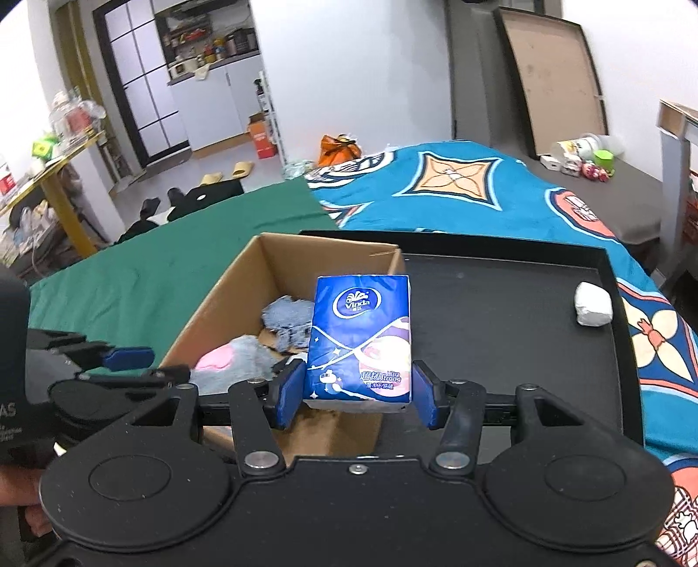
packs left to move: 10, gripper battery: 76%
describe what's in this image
A black two-jaw gripper holds a blue and white Vinda pack in front of an open cardboard box with crumpled cloth items inside, with a black tray, patterned blue fabric and a kitchen area behind.
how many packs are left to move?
There are 10 packs left to move.
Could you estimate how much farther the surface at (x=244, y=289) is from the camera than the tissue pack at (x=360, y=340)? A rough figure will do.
The gap is 16 centimetres.
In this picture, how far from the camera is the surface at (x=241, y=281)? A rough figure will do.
Looks like 28 centimetres.
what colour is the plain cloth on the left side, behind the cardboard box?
The plain cloth on the left is green.
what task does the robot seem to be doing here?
It seems to be moving a Vinda pack into or out of the cardboard box.
